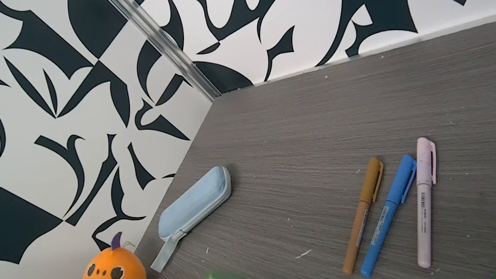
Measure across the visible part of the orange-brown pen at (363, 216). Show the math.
True size ≈ 13.5 cm
Endpoints: (349, 275), (378, 159)
Apparent size = √((378 - 349)² + (275 - 159)²) = 120 px
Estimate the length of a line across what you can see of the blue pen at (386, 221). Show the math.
True size ≈ 13.7 cm
Endpoints: (364, 276), (412, 158)
Apparent size = √((412 - 364)² + (276 - 158)²) = 127 px
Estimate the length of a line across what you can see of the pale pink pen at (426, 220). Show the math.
True size ≈ 13.6 cm
Endpoints: (426, 138), (426, 267)
Apparent size = 267 - 138 = 129 px
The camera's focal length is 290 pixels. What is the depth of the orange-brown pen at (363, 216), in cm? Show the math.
Distance from the camera = focal length × true size / apparent size = 290 × 13.5 / 120 = 32.6 cm
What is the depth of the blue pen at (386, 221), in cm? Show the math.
Distance from the camera = focal length × true size / apparent size = 290 × 13.7 / 127 = 31.3 cm
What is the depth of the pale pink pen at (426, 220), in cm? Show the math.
Distance from the camera = focal length × true size / apparent size = 290 × 13.6 / 129 = 30.6 cm
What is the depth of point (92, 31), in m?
0.68
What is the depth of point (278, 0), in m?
0.54
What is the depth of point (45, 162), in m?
0.62
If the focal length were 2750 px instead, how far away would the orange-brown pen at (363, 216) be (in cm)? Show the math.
Distance from the camera = focal length × true size / apparent size = 2750 × 13.5 / 120 = 309.4 cm
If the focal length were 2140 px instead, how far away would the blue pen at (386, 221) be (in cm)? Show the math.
Distance from the camera = focal length × true size / apparent size = 2140 × 13.7 / 127 = 230.9 cm
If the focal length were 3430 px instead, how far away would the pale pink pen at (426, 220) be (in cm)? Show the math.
Distance from the camera = focal length × true size / apparent size = 3430 × 13.6 / 129 = 361.6 cm
